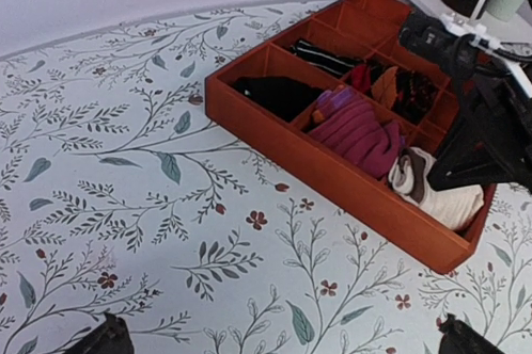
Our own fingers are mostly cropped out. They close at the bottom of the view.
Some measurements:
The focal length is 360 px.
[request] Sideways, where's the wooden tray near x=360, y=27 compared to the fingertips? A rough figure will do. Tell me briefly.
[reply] Best guess: 4 inches to the right.
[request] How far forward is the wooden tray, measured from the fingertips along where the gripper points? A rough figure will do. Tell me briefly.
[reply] 17 inches from the fingertips.
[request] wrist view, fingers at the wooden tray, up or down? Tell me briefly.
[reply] Needs to go up.
